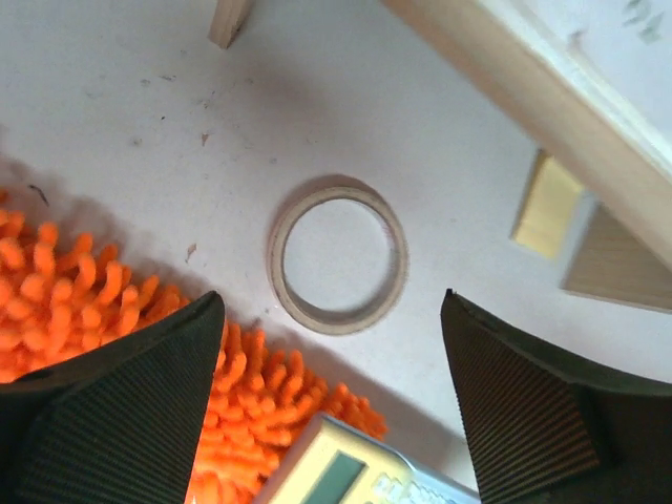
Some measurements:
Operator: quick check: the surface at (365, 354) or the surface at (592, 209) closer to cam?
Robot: the surface at (365, 354)
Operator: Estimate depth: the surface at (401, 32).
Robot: approximately 10.5 in
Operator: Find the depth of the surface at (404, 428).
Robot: approximately 11.6 in
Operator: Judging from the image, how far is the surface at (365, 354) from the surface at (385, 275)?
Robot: approximately 2.1 in
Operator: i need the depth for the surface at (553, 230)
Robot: approximately 13.1 in
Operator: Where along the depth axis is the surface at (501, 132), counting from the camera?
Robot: approximately 12.1 in
